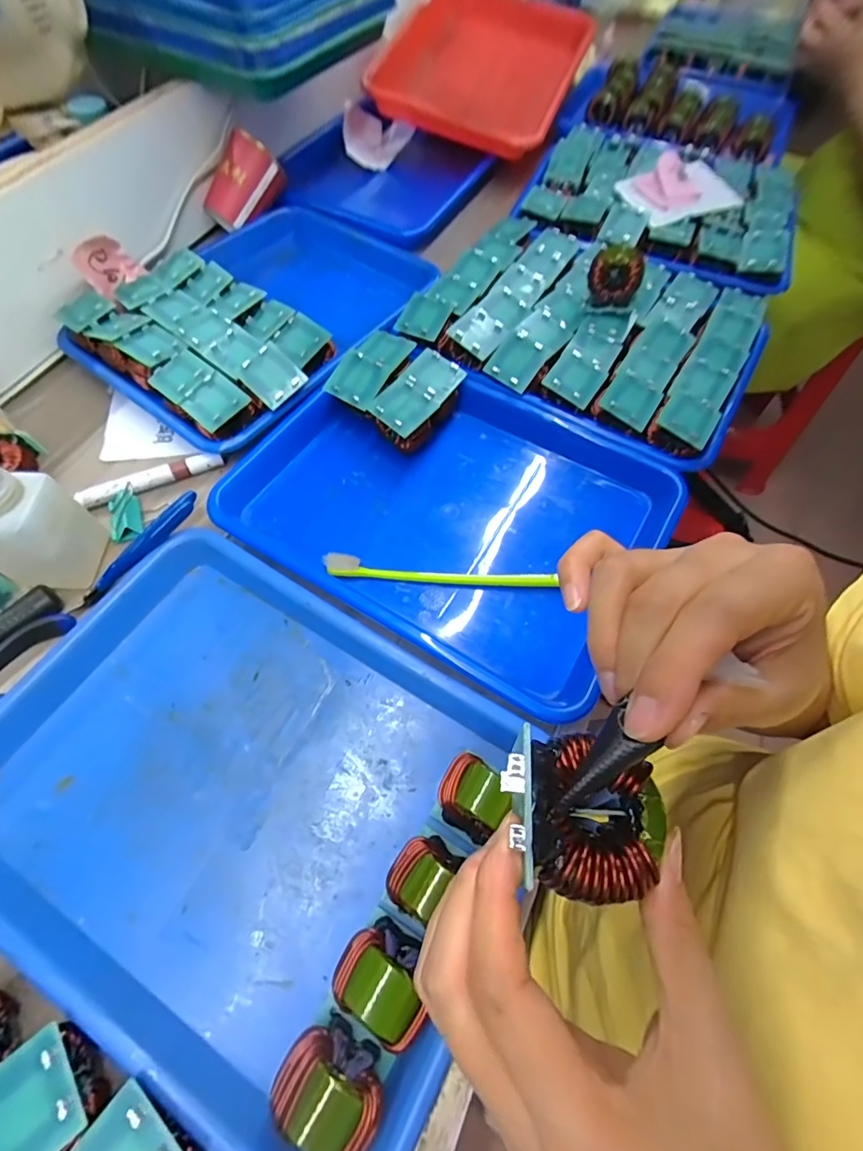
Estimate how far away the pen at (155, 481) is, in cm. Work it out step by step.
Opposite edges: (78, 502), (221, 456)
Physical span across the view ≈ 12.8 cm
Apparent span = √((221 - 78)² + (502 - 456)²) = 150 px
Focal length ≈ 490 px
Distance = focal length × physical span / apparent span = 490 × 12.8 / 150 = 41.8 cm
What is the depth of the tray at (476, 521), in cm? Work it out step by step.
Opposite edges: (220, 479), (598, 699)
Physical span across the view ≈ 35.9 cm
Apparent span = √((598 - 220)² + (699 - 479)²) = 437 px
Distance = focal length × physical span / apparent span = 490 × 35.9 / 437 = 40.3 cm
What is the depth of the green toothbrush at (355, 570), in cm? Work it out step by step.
Opposite edges: (324, 564), (558, 582)
Physical span across the view ≈ 18.4 cm
Apparent span = √((558 - 324)² + (582 - 564)²) = 235 px
Distance = focal length × physical span / apparent span = 490 × 18.4 / 235 = 38.4 cm
